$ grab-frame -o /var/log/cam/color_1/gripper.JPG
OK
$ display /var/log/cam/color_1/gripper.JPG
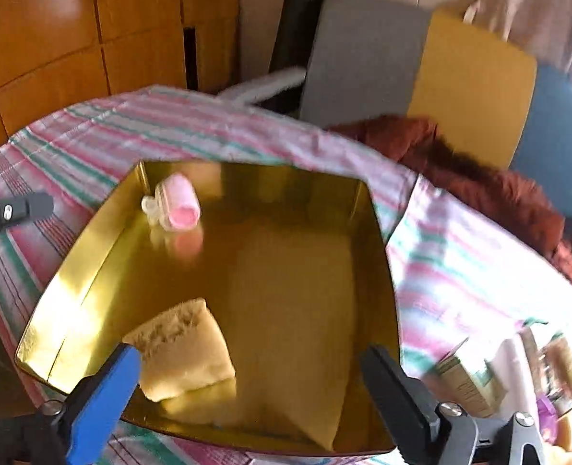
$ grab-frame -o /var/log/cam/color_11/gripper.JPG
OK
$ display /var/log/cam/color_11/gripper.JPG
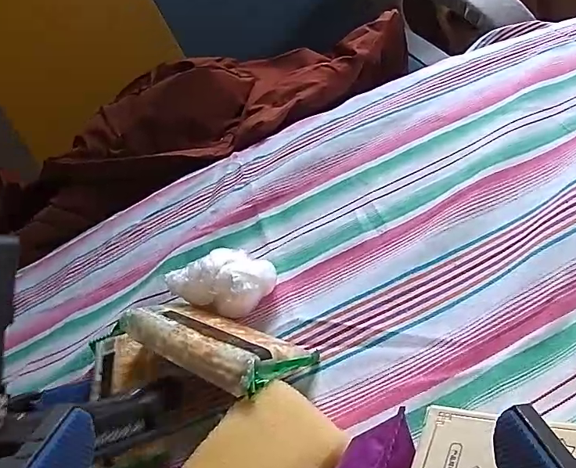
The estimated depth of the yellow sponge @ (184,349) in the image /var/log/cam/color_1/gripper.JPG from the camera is 172 millimeters.
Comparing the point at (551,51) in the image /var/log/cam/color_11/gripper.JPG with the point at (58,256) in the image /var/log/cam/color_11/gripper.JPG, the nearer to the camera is the point at (551,51) in the image /var/log/cam/color_11/gripper.JPG.
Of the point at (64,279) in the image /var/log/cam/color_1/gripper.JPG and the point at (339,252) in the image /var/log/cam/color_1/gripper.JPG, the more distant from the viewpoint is the point at (339,252) in the image /var/log/cam/color_1/gripper.JPG.
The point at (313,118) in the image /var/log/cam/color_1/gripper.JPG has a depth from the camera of 1022 millimeters.
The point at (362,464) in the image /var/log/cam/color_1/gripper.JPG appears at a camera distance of 160 millimeters.
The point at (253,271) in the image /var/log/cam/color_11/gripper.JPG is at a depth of 285 millimeters.
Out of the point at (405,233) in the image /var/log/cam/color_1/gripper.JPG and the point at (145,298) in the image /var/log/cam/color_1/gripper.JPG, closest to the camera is the point at (145,298) in the image /var/log/cam/color_1/gripper.JPG.
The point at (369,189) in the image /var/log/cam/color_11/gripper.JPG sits 328 millimeters from the camera.
